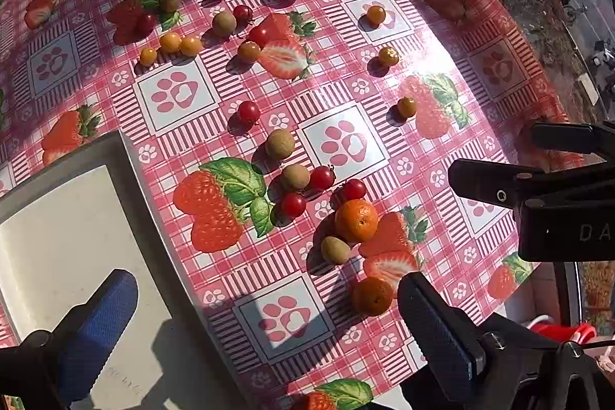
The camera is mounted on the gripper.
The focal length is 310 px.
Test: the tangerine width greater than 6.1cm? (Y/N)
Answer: N
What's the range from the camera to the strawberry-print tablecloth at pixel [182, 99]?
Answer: roughly 30.2cm
